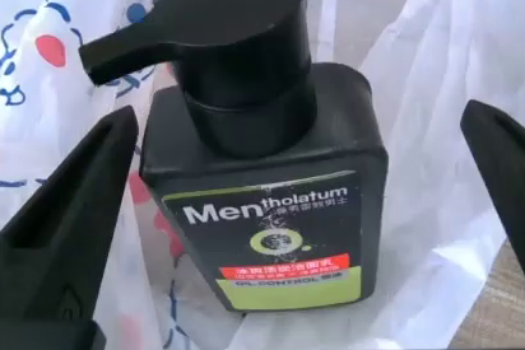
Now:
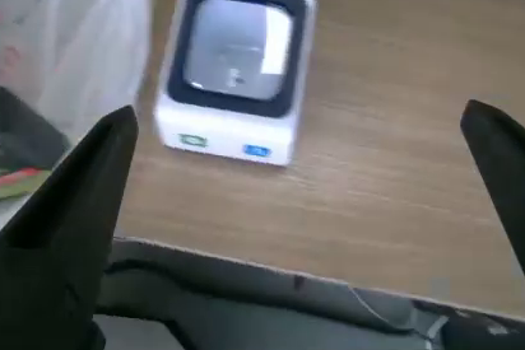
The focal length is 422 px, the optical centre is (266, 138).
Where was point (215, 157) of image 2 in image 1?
out of view
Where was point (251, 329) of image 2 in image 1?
out of view
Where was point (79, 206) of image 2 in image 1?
on the gripper
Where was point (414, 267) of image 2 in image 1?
out of view
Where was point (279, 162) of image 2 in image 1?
out of view
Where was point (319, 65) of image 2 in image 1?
out of view
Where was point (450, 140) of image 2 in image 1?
out of view
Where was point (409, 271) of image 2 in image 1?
out of view
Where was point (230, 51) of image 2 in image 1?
out of view
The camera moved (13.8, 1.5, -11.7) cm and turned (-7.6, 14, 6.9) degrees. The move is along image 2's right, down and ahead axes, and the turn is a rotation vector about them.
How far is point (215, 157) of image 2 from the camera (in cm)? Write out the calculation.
Same point in image 1: out of view, so can't triangulate
Depth by eye ≈ 29.0 cm
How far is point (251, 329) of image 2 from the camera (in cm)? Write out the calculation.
Same point in image 1: out of view, so can't triangulate
Depth by eye ≈ 92.8 cm
